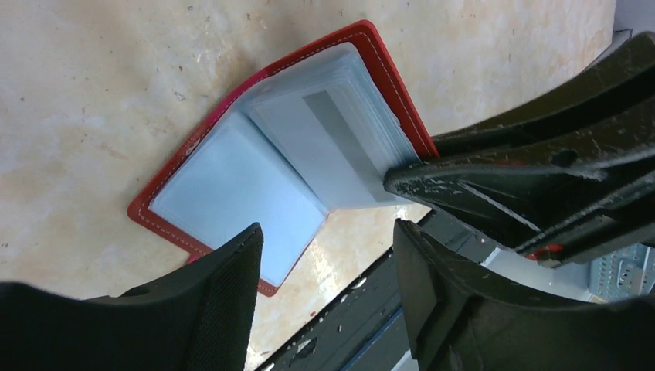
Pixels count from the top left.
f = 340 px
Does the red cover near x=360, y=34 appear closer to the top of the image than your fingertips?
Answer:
Yes.
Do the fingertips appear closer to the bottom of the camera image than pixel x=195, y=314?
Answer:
No.
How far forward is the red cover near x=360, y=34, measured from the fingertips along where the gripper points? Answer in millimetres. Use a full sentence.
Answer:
The along-axis distance from the fingertips to the red cover near x=360, y=34 works out to 48 mm.
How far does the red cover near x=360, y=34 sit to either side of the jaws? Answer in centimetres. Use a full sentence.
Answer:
The lateral offset of the red cover near x=360, y=34 from the gripper fingertips is 1.1 cm right.
